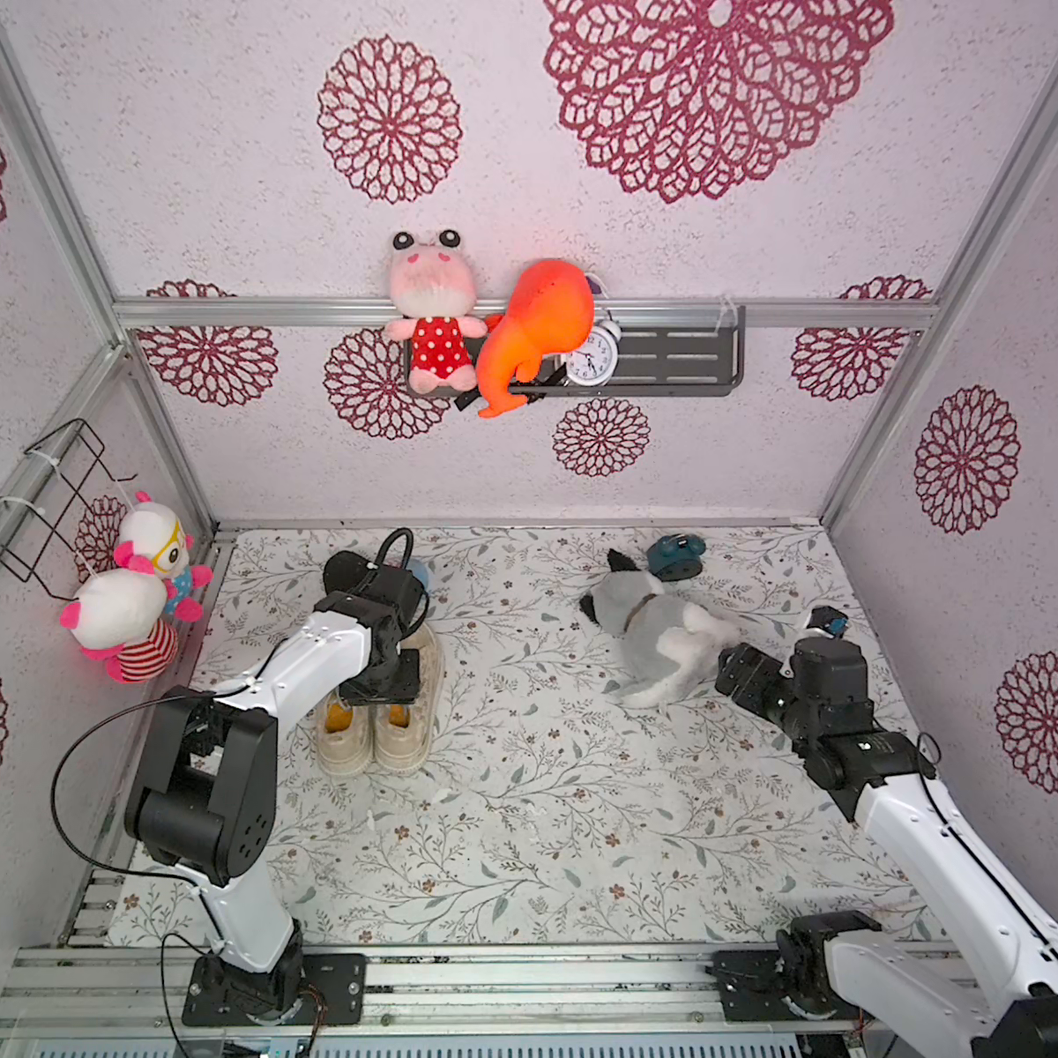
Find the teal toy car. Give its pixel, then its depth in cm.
(672, 556), 110.4 cm
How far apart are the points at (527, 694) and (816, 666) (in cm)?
46.3
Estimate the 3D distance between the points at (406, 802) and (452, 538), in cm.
50.4
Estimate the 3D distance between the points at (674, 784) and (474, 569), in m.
0.487
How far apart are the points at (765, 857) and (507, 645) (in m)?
0.470
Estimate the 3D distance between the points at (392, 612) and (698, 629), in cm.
48.4
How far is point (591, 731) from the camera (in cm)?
97.2
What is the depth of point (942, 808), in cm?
52.7
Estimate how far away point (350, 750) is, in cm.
89.9
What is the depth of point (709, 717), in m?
0.986
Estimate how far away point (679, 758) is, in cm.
94.4
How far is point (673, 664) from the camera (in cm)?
92.4
